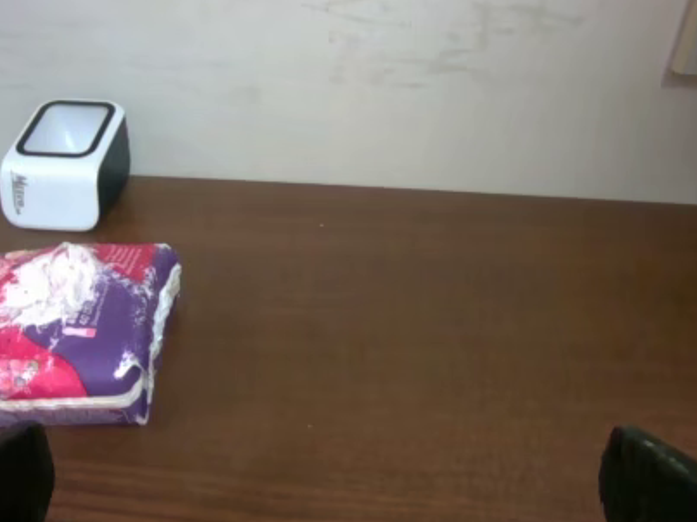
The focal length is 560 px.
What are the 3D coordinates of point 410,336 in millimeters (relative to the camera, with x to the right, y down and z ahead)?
(44, 53, 403)

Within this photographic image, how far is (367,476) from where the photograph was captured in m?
0.297

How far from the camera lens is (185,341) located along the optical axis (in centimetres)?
38.0

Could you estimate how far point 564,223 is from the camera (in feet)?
1.919

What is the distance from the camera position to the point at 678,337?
0.426m

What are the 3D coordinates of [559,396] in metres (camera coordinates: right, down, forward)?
(0.132, 0.085, 0.360)

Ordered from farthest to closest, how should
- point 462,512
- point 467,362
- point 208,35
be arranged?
point 208,35, point 467,362, point 462,512

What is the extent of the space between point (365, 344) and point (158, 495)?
167 millimetres

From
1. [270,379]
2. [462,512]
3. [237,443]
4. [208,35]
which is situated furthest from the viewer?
[208,35]

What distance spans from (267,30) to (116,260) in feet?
1.028

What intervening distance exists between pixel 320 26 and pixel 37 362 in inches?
16.50

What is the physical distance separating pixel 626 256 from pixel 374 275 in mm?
247

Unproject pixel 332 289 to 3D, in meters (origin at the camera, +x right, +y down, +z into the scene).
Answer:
(-0.013, 0.022, 0.447)

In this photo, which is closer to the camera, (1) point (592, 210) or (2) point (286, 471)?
(2) point (286, 471)

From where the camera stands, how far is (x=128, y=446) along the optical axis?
0.300 m

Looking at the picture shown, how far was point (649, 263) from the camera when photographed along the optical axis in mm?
523

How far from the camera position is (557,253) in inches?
20.74

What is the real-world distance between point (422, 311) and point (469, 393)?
3.47 inches

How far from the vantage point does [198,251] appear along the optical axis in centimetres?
48.6

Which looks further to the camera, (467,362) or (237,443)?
(467,362)

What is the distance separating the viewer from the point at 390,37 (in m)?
0.561

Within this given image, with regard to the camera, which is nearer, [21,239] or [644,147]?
[21,239]

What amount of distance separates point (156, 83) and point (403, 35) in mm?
262
